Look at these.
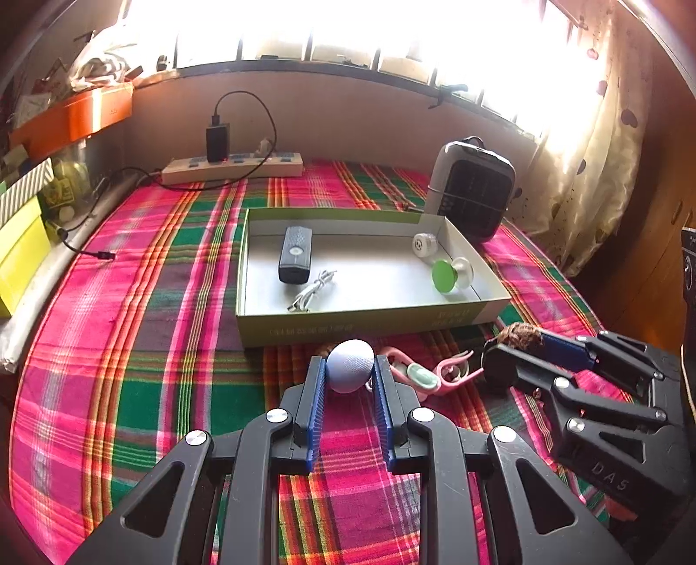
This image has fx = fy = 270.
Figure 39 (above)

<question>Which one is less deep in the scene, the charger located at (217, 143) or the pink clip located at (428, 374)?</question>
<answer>pink clip</answer>
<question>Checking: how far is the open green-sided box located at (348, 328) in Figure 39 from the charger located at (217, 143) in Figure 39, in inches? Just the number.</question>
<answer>15.7</answer>
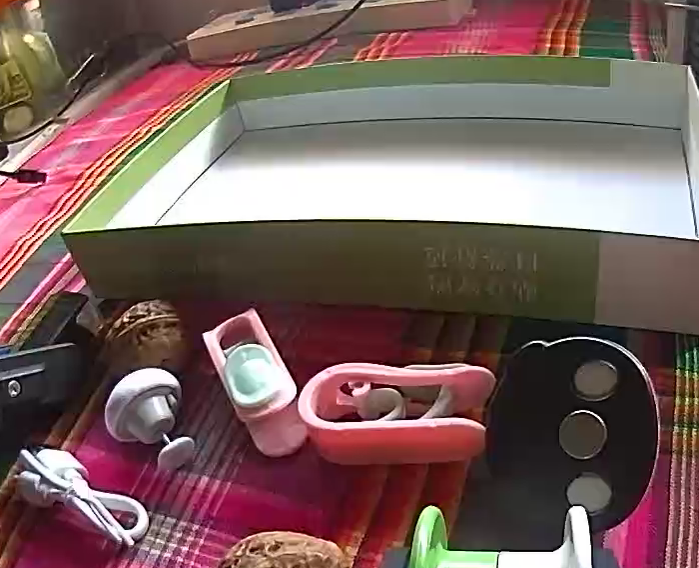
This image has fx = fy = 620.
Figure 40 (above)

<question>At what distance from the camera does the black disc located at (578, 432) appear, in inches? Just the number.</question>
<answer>4.7</answer>
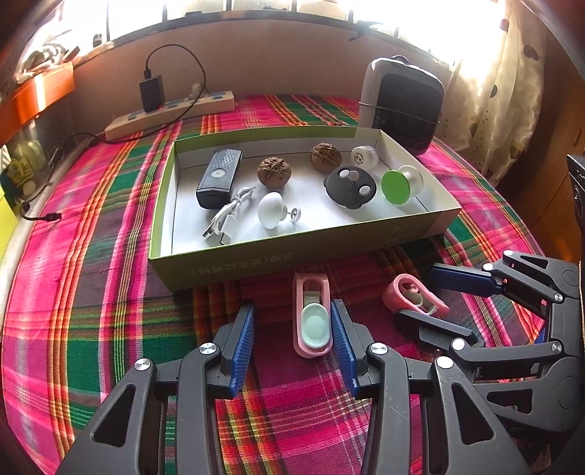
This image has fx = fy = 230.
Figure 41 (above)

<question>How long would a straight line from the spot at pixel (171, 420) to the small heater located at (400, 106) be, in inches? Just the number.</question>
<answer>14.5</answer>
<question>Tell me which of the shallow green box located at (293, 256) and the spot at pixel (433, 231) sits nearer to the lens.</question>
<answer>shallow green box located at (293, 256)</answer>
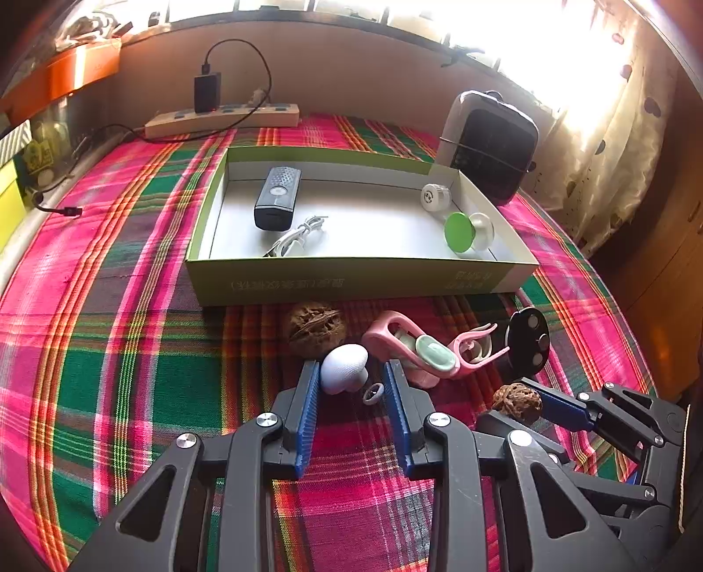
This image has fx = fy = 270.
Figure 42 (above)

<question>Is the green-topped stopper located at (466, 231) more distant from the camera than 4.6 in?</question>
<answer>Yes</answer>
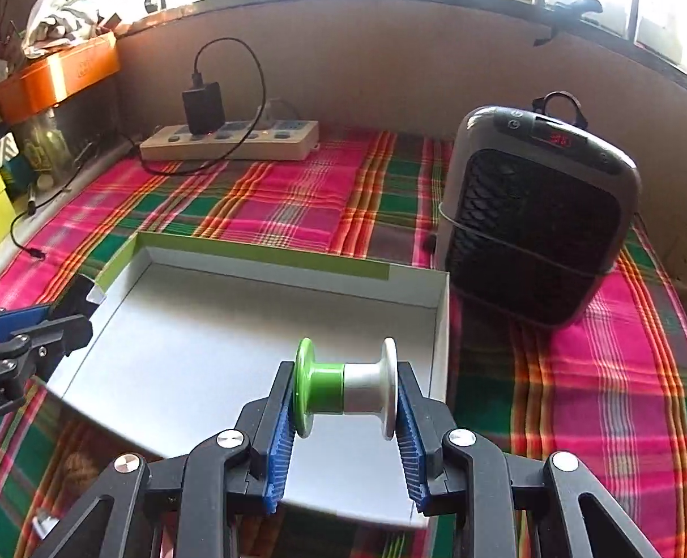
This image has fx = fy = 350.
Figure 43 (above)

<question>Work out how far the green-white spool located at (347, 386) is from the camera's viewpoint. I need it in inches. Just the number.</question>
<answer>4.0</answer>
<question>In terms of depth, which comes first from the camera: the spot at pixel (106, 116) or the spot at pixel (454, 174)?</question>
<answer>spot at pixel (454, 174)</answer>
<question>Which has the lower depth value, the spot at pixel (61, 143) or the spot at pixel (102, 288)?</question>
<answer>spot at pixel (102, 288)</answer>
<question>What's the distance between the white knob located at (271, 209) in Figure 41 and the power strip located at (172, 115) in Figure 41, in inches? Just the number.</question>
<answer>12.6</answer>
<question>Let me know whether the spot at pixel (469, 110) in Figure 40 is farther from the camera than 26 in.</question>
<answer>No</answer>
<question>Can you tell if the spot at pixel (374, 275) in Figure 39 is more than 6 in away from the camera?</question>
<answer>Yes</answer>
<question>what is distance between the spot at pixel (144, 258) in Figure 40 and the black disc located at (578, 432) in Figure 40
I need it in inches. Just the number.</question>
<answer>6.7</answer>
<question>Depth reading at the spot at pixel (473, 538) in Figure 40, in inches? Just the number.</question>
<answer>5.2</answer>
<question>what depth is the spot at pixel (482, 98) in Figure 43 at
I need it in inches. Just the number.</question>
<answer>15.3</answer>
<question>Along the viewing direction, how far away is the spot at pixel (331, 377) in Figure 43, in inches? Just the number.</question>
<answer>4.0</answer>
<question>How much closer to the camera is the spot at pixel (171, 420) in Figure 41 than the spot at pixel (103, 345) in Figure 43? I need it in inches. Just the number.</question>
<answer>5.0</answer>
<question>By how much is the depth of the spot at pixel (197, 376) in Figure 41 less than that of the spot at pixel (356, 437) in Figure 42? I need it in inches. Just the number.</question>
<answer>2.0</answer>
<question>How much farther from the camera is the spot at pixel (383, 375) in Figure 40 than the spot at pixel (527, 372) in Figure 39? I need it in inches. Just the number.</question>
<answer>1.9</answer>
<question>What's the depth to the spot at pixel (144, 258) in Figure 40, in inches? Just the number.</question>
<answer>8.8</answer>
